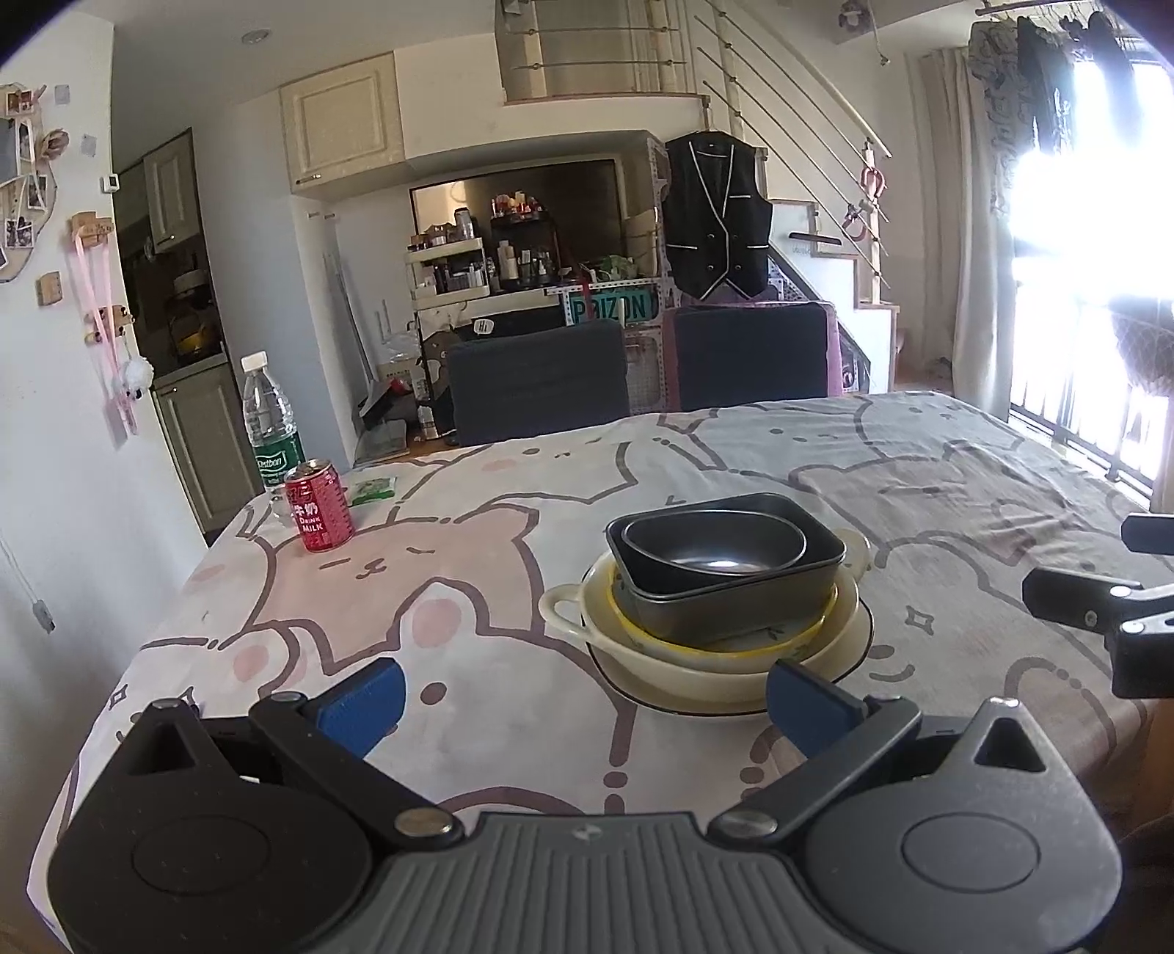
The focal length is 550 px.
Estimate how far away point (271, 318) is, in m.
1.895
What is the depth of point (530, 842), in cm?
5.6
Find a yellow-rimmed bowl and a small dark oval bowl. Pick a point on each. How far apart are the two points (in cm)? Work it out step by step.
Yellow-rimmed bowl: pixel (784, 643), depth ≈ 29.3 cm
Small dark oval bowl: pixel (706, 548), depth ≈ 36.9 cm
Difference in the image plane ≈ 6.0 cm
Depth difference = 36.9 − 29.3 = 7.6 cm
Straight-line distance = √(difference in the image plane² + depth difference²) = √(6.0² + 7.6²) = 9.7 cm
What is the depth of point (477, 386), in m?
1.116
